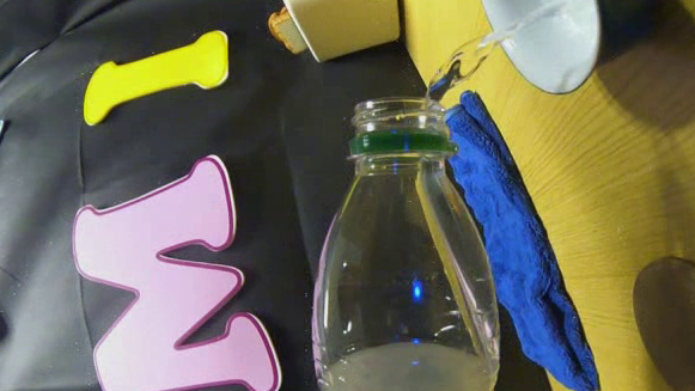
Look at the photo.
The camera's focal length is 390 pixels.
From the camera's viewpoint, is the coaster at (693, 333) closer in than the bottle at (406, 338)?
no

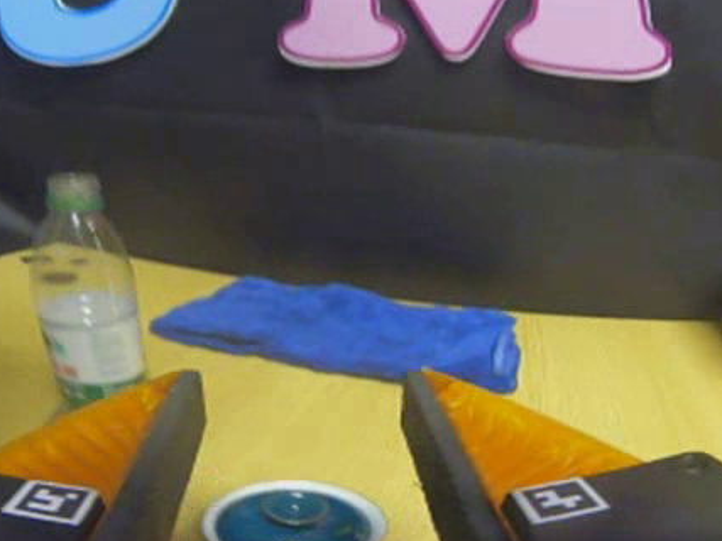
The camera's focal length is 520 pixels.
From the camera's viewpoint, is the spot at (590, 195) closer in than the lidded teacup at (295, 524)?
no

